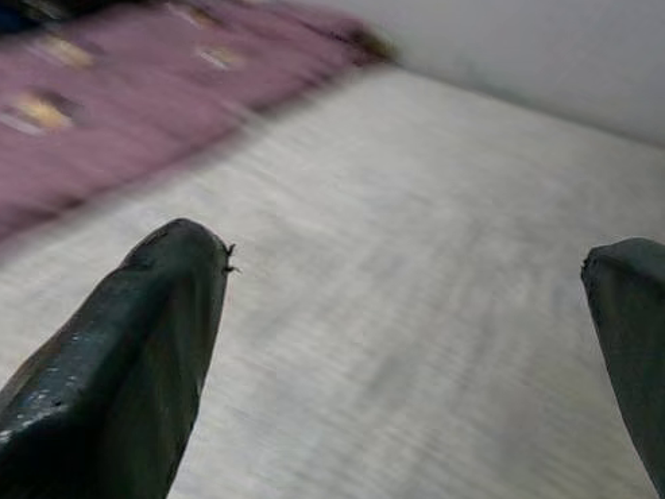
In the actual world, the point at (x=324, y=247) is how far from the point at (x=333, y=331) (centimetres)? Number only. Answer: 16.1
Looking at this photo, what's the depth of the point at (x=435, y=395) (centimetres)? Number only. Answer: 58.6
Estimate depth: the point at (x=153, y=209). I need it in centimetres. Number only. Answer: 80.7
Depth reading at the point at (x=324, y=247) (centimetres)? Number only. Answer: 77.4
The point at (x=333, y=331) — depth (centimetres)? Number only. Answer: 64.5
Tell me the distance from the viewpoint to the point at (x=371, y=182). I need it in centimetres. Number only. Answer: 92.7
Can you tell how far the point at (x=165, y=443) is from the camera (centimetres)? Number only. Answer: 7.7
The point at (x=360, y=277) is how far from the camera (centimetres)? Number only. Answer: 73.0
